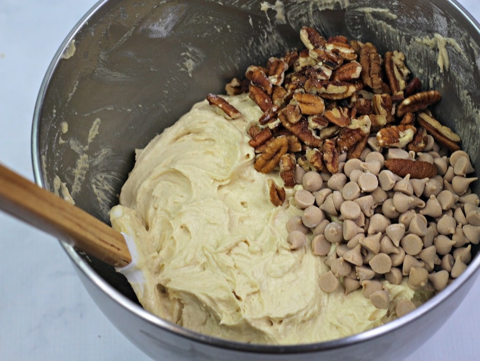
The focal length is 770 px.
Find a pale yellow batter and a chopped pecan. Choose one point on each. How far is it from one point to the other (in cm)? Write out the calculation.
Pale yellow batter: pixel (227, 242), depth ≈ 37.4 cm
Chopped pecan: pixel (411, 167), depth ≈ 38.1 cm
Difference across the image ≈ 9.7 cm
Depth difference = 38.1 − 37.4 = 0.7 cm
Distance = √(difference across the image² + depth difference²) = √(9.7² + 0.7²) = 9.7 cm
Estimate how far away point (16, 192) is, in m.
0.278
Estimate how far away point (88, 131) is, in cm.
39.7
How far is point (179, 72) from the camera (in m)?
0.428
